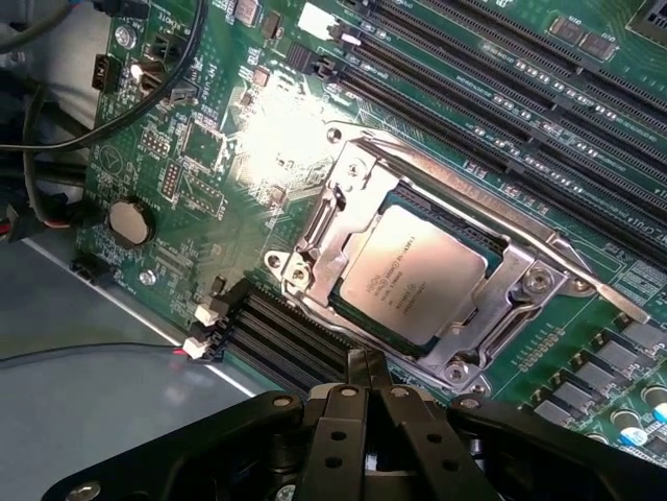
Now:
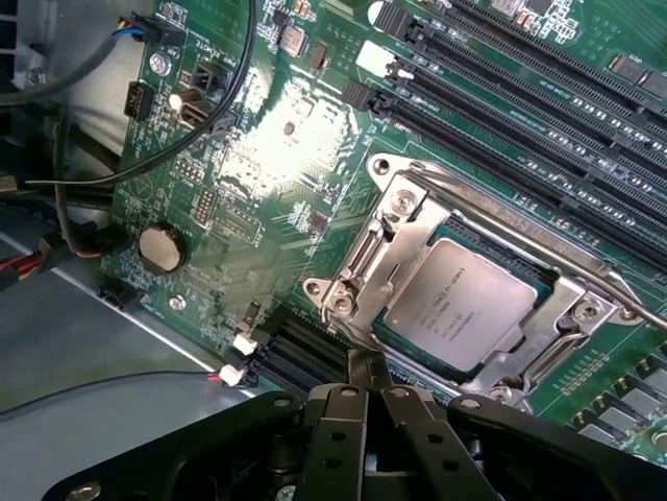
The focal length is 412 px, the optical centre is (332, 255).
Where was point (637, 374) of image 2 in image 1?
[592, 348]
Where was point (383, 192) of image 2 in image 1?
[335, 161]
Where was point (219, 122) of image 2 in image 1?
[177, 91]
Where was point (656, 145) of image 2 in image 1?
[599, 109]
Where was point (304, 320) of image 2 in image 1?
[267, 295]
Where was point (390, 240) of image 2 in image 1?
[342, 209]
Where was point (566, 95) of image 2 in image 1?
[509, 59]
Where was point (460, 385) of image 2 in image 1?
[416, 360]
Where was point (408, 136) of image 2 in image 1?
[359, 104]
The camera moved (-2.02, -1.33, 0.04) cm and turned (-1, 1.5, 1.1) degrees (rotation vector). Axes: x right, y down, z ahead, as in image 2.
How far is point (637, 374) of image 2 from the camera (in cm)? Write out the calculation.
Match in image 1: (592, 348)
Lens distortion: small
With the camera's turn undone = (592, 348) rotated by (1, -1.5, -1.1) degrees = (578, 334)
Shift in x = 578 − 637 = -59 px
Pixels from centre = 578 − 332 = 246 px
Depth = (focal length × move right − pixels from centre × move ahead) / shift = (412 × (-2.02) − 246 × 0.04) / (-59) = (-832.24 − 9.84) / (-59) = -842.08 / (-59) = 14.3 cm
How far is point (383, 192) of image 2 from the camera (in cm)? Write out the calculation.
Match in image 1: (335, 161)
Lens distortion: small
With the camera's turn undone = (335, 161) rotated by (1, -1.5, -1.1) degrees = (322, 153)
Shift in x = 322 − 383 = -61 px
Pixels from centre = 322 − 332 = -10 px
Depth = (focal length × move right − pixels from centre × move ahead) / shift = (412 × (-2.02) − (-10) × 0.04) / (-61) = (-832.24 − (-0.4)) / (-61) = -831.84 / (-61) = 13.6 cm
